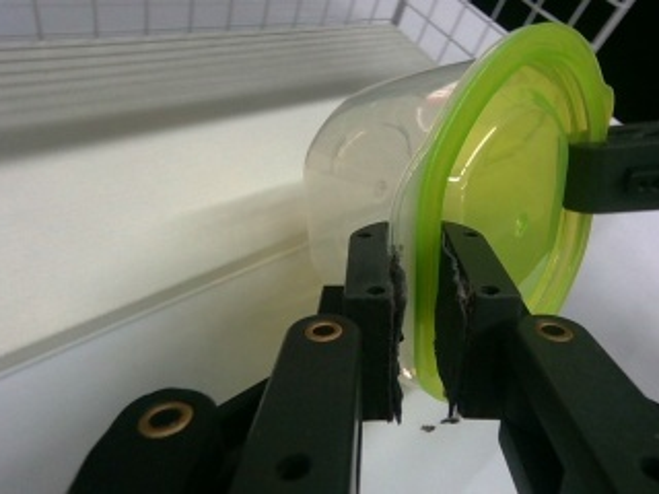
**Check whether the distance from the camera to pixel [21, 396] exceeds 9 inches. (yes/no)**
no

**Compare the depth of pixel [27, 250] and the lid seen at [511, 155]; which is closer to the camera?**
the lid seen at [511, 155]

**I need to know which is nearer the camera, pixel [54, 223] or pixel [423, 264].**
pixel [423, 264]

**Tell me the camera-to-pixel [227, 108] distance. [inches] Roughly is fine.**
10 inches

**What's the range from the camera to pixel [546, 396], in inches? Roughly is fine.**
2 inches

